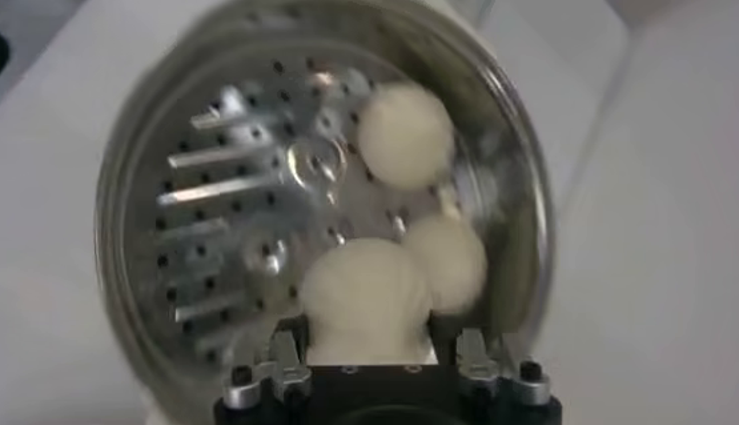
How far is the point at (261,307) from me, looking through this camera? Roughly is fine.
12 in.
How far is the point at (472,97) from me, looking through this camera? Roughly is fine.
13 in.
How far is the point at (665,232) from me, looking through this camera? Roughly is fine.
21 in.
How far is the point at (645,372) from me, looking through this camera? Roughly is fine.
22 in.
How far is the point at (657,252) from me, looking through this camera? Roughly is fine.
21 in.
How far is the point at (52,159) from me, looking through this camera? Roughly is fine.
15 in.
